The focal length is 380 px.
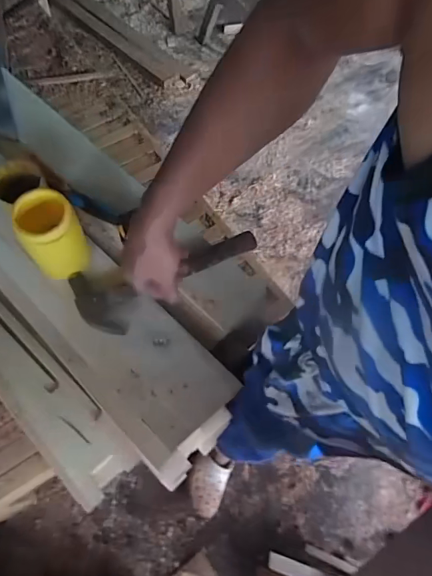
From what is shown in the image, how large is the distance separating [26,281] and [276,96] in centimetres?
51.0

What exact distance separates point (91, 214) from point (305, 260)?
106.9 cm

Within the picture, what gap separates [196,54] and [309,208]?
42.61 inches

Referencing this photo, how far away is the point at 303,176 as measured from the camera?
1.724 metres

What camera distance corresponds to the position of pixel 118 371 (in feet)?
1.982

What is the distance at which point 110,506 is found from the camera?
44.03 inches

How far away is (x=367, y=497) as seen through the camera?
49.67 inches

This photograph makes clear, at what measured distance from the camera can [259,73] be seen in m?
0.364

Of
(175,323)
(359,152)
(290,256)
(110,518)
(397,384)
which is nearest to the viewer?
(397,384)

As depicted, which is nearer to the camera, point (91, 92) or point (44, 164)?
point (44, 164)

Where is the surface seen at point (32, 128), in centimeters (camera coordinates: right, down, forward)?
(-39.3, -34.1, 77.2)

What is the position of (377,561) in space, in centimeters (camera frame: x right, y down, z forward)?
(18.8, 32.4, 47.9)

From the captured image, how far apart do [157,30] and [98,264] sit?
1933mm

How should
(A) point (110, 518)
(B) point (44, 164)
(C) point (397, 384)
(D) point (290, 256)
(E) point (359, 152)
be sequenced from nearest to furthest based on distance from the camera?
(C) point (397, 384) < (B) point (44, 164) < (A) point (110, 518) < (D) point (290, 256) < (E) point (359, 152)

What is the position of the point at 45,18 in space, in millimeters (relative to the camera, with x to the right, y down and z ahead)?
(-652, -1030, 1376)

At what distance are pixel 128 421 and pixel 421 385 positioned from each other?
0.450 meters

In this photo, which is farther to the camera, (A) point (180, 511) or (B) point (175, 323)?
(A) point (180, 511)

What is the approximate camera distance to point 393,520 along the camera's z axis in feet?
4.046

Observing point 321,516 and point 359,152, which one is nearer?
point 321,516

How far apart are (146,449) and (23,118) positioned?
719mm

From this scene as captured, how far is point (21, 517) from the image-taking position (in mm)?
1078

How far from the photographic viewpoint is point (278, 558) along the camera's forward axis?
1.057 m

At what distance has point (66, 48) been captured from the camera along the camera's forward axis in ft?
4.191
